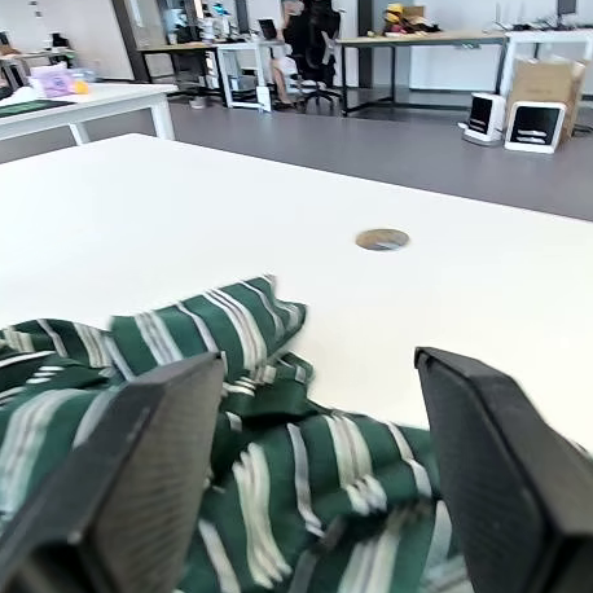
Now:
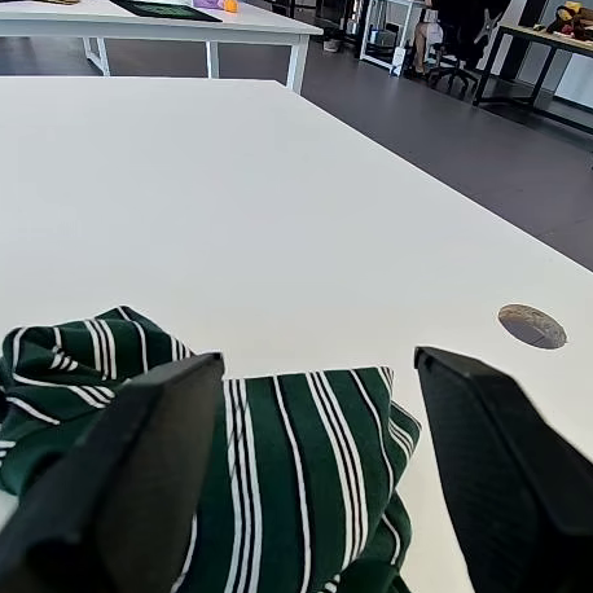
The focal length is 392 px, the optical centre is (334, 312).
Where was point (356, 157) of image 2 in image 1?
[222, 169]
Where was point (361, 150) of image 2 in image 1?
[226, 163]
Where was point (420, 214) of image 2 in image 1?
[284, 193]
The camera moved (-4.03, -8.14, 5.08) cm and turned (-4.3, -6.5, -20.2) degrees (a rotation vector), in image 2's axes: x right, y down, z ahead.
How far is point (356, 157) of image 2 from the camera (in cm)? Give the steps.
Same point in image 1: (222, 169)
Lens distortion: small
With the camera's turn undone = (222, 169) rotated by (4.3, 6.5, 20.2) degrees = (327, 115)
Shift in y = 115 - 157 = -42 px
Pixels from centre = 115 - 312 = -197 px
Depth = (focal length × move down - pixels from centre × move ahead) / shift = (392 × (-8.14) - (-197) × 5.08) / (-42) = (-3190.88 - (-1000.76)) / (-42) = -2190.12 / (-42) = 52.1 cm
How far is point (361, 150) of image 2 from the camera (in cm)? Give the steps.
Same point in image 1: (226, 163)
Lens distortion: small
With the camera's turn undone = (226, 163) rotated by (4.3, 6.5, 20.2) degrees = (333, 110)
Shift in y = 110 - 150 = -40 px
Pixels from centre = 110 - 312 = -202 px
Depth = (focal length × move down - pixels from centre × move ahead) / shift = (392 × (-8.14) - (-202) × 5.08) / (-40) = (-3190.88 - (-1026.16)) / (-40) = -2164.72 / (-40) = 54.1 cm
